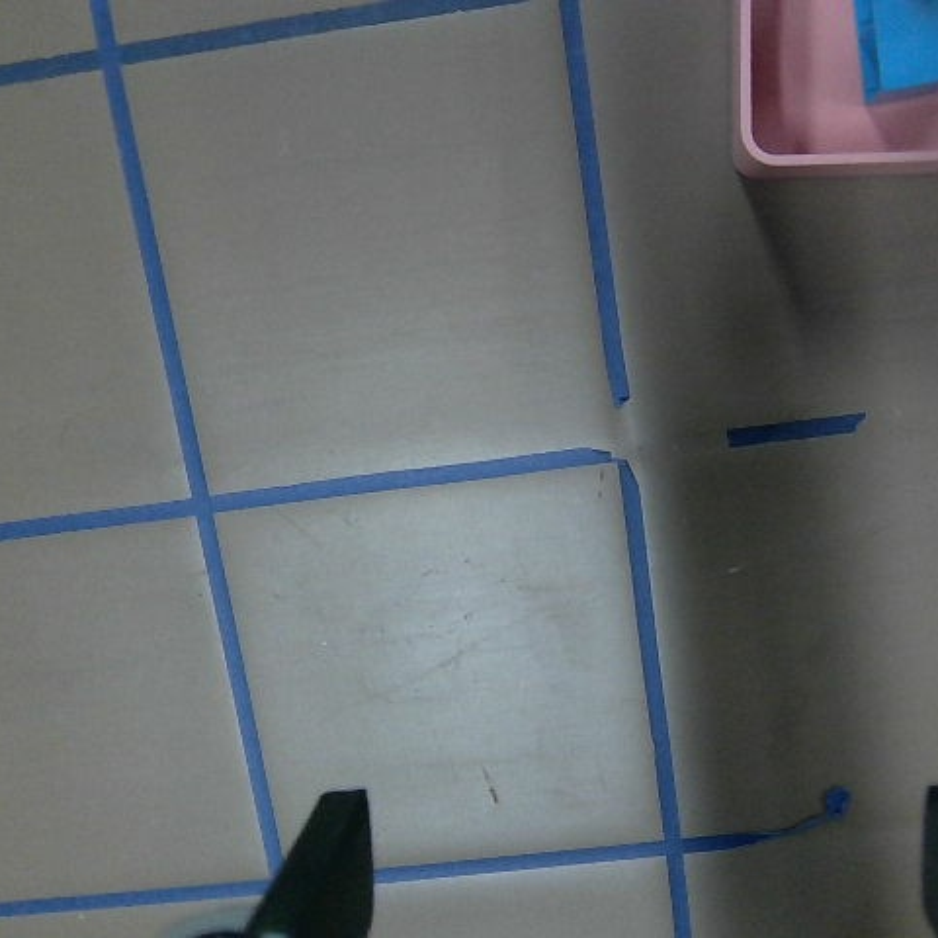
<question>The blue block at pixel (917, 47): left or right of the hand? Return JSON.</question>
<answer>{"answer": "right"}</answer>
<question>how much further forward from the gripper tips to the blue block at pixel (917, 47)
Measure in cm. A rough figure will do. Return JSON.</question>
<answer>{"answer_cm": 29}</answer>
